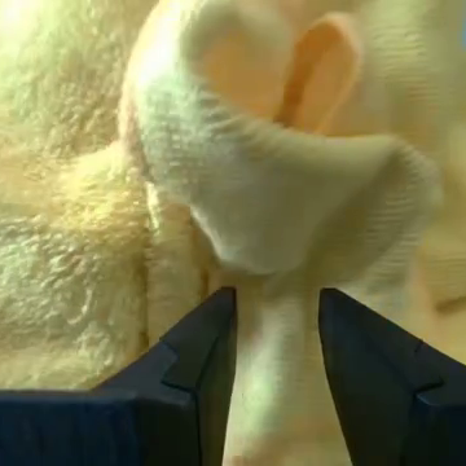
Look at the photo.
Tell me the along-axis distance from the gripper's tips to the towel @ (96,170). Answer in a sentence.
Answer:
Moving straight along its axis, the tool tip reaches the level of the towel @ (96,170) after 0.5in.
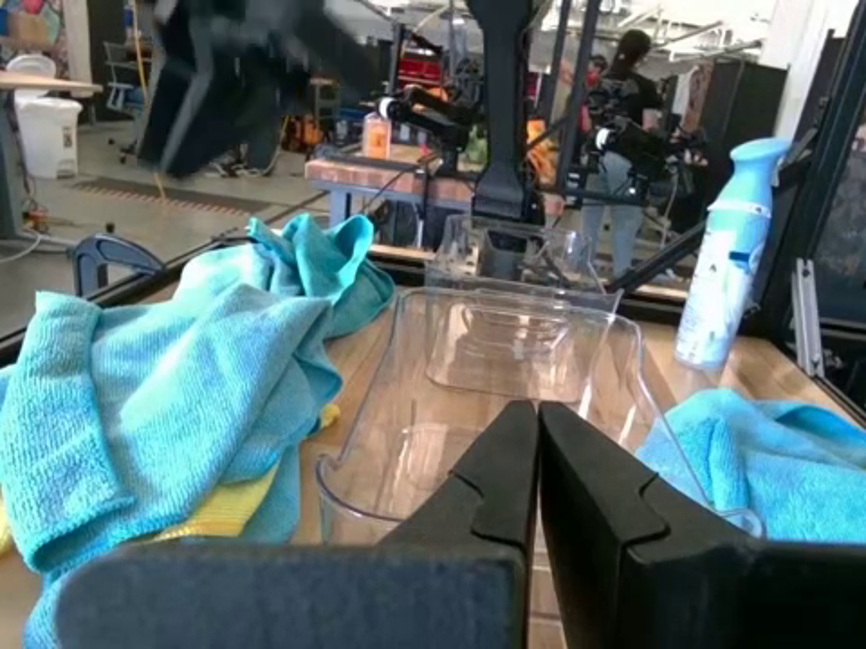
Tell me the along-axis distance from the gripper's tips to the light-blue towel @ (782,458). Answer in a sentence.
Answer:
Moving straight along its axis, the tool tip reaches the level of the light-blue towel @ (782,458) after 8.4in.
